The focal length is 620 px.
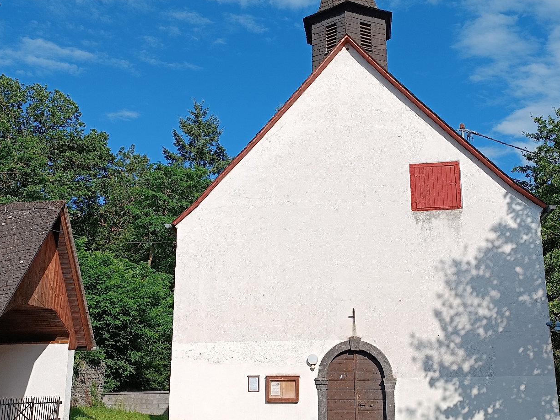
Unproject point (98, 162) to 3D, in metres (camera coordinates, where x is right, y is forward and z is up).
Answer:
(-10.85, 37.44, 2.84)

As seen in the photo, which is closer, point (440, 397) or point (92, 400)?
point (440, 397)

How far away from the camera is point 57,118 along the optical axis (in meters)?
38.9

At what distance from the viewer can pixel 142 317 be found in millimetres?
25898

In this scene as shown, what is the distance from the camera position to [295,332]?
13.6m

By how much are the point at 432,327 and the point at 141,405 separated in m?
13.9

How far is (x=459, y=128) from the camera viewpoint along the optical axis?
16083mm

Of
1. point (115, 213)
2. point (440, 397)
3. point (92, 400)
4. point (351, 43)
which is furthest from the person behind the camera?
point (115, 213)

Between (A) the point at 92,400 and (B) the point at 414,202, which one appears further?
(A) the point at 92,400

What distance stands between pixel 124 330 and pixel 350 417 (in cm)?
1446

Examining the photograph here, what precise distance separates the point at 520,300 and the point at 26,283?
1112 centimetres

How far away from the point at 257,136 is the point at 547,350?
26.3 ft

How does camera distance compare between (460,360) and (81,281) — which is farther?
(81,281)

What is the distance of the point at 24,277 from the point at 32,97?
2822 centimetres

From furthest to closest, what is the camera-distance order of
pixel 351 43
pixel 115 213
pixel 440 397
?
pixel 115 213 → pixel 351 43 → pixel 440 397

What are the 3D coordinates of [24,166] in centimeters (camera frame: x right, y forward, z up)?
(-1339, 3307, 230)

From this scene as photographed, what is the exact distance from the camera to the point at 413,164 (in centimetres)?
1395

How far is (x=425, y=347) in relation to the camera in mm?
12899

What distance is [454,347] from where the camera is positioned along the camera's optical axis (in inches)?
502

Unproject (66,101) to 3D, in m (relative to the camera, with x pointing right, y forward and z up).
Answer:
(-13.43, 39.59, 6.83)

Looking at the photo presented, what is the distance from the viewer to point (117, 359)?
25233 millimetres

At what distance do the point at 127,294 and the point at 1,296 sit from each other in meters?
11.6

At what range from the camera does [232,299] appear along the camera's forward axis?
14.2 m
